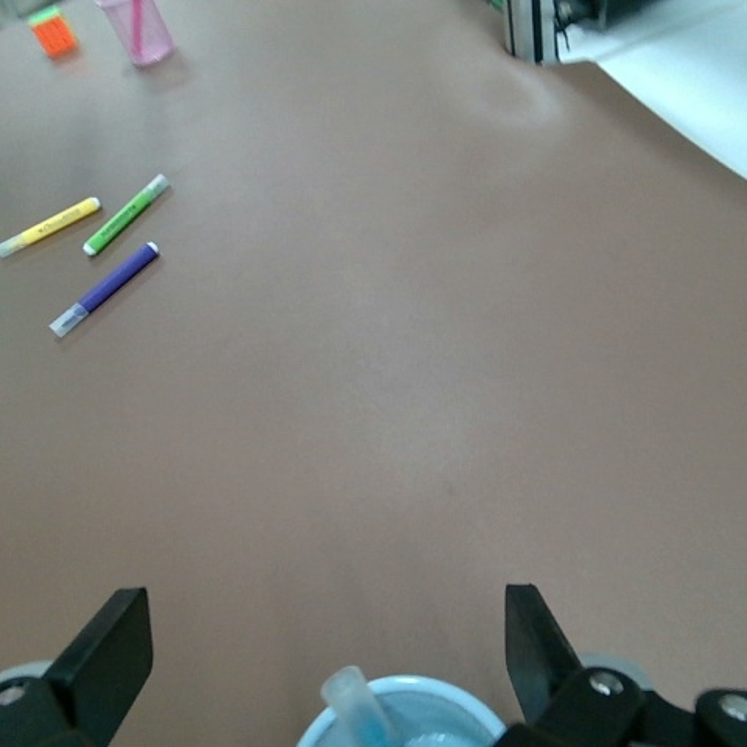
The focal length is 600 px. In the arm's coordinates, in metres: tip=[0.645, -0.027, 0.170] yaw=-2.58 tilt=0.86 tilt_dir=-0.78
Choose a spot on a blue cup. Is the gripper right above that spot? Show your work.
Blue cup: at (403, 719)
Where the gripper would land: (395, 673)
Error right in the image ≈ -0.005 m
Error up in the image ≈ -0.010 m
Image right, in the arm's axes = (cos(yaw), sin(yaw)) = (cos(-2.58), sin(-2.58)) = (-0.846, -0.533)
Image up, in the arm's axes = (-sin(yaw), cos(yaw)) = (0.533, -0.846)
Move = error right * image right + error up * image up = -0.005 * (-0.846, -0.533) + (-0.010) * (0.533, -0.846) = (-0.001, 0.011) m
Target = tip + move = (0.645, -0.027) + (-0.001, 0.011) = (0.644, -0.016) m
Distance to move = sqrt((-0.001)^2 + 0.011^2) = 0.011 m
Lined up (within 0.02 m)? 0.011 < 0.02, so yes
